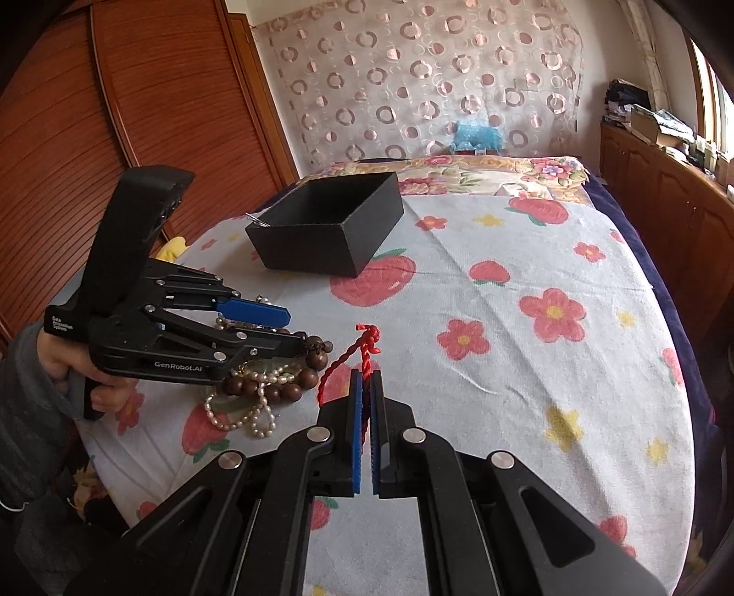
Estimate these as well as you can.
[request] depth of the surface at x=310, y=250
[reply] 25.4 centimeters, roughly.
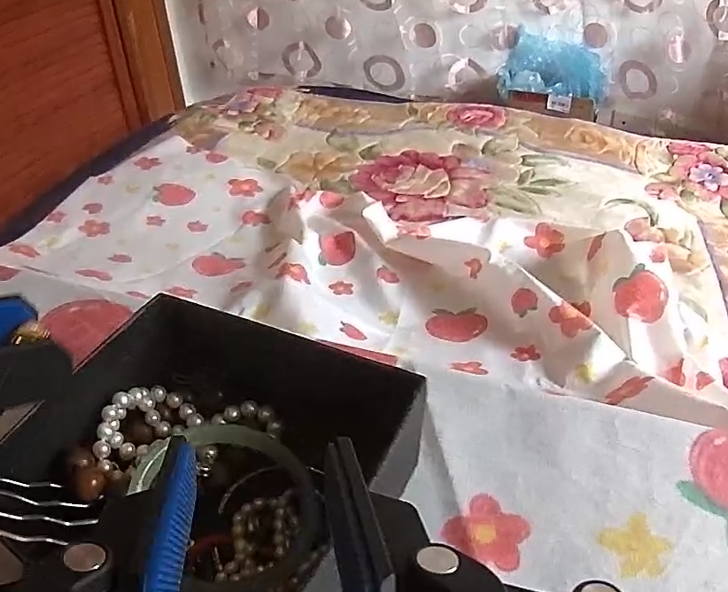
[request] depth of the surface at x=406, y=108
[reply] 127.4 centimeters, roughly.
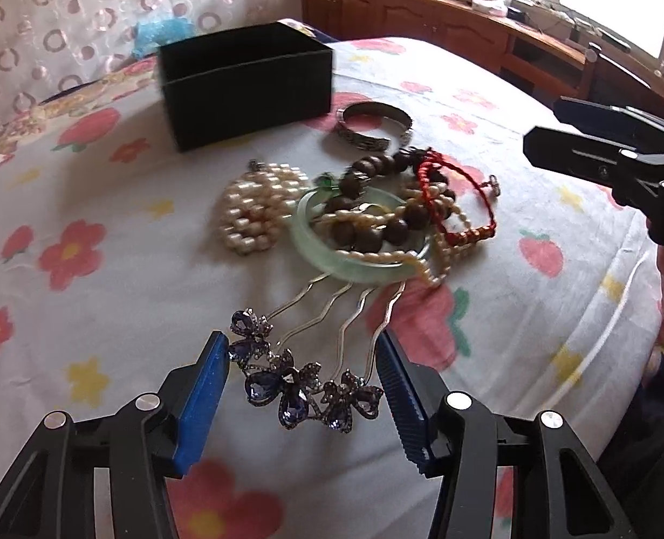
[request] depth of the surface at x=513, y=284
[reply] 16.1 centimeters, roughly.
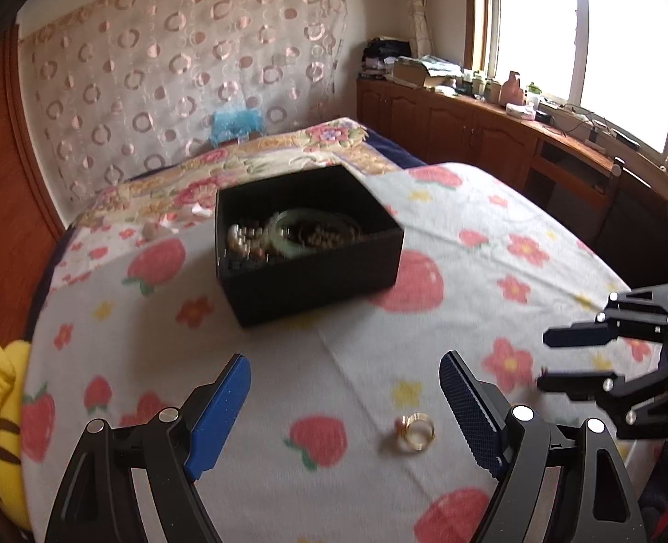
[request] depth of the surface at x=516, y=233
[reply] 28.0 centimeters, roughly.
